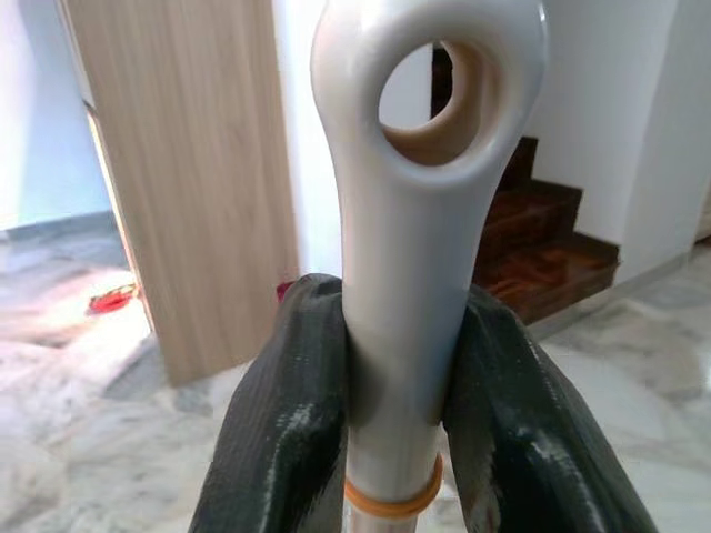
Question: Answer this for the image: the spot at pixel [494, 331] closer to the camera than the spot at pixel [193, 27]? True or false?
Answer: True.

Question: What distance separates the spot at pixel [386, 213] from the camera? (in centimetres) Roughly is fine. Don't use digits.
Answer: Six centimetres.

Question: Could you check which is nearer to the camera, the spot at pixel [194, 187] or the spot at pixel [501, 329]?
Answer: The spot at pixel [501, 329].

